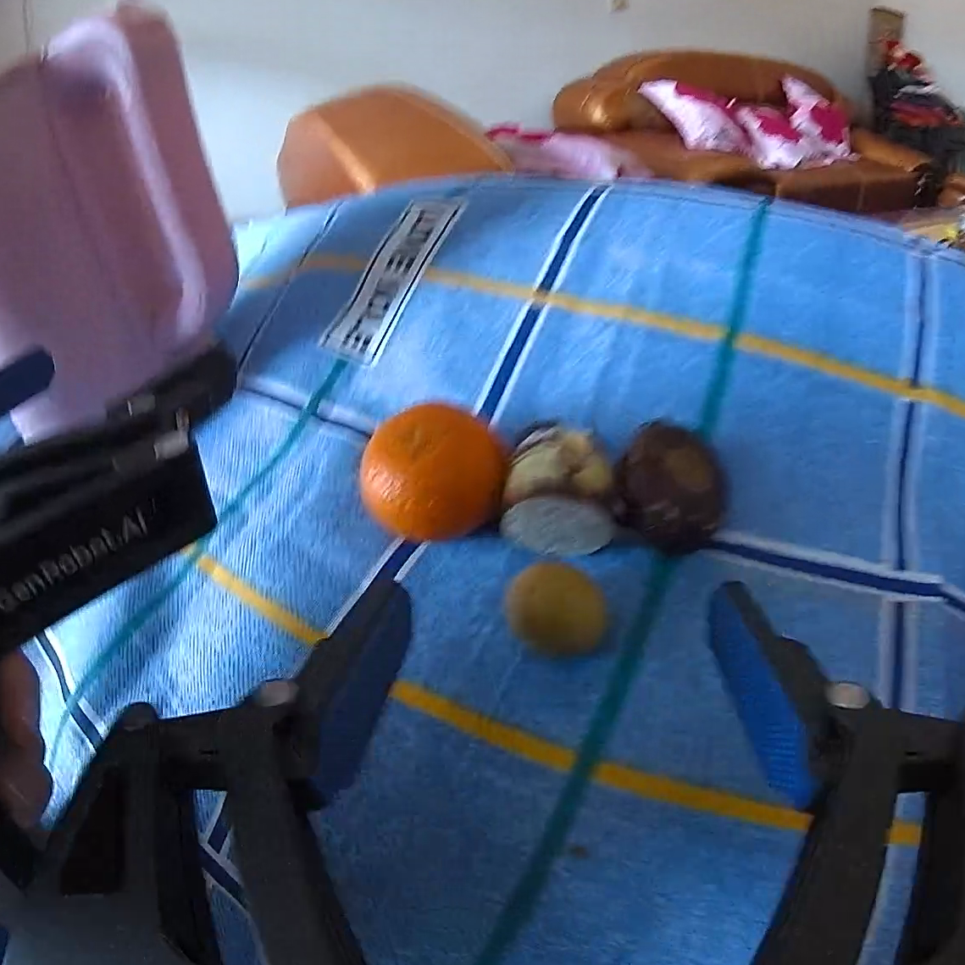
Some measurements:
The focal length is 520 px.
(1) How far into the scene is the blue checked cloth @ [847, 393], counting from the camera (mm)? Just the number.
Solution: 172
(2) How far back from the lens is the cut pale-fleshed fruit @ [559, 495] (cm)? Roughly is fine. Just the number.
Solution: 14
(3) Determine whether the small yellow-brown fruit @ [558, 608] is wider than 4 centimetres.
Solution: No
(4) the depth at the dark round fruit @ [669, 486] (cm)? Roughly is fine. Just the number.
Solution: 15
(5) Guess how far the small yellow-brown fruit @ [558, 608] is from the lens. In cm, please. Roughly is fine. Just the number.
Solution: 13
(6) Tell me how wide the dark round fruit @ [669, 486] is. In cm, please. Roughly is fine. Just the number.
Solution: 4
